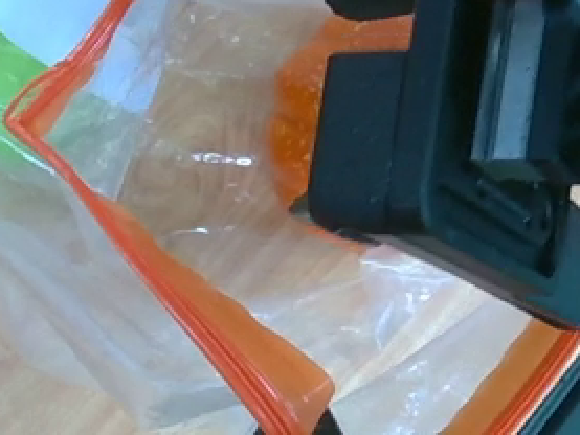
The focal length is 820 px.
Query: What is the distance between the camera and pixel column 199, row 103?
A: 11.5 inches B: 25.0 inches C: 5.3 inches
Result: A
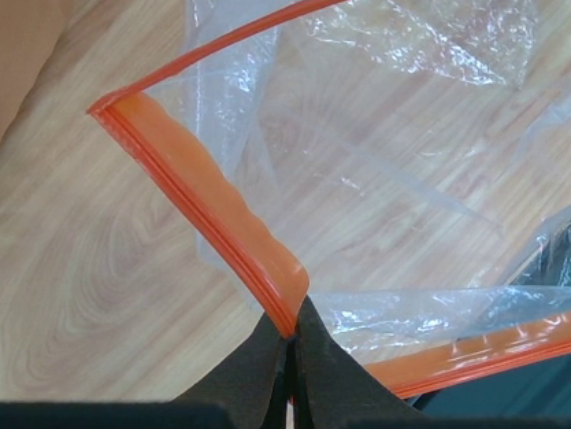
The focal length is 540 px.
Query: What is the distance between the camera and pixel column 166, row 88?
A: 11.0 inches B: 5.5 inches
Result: A
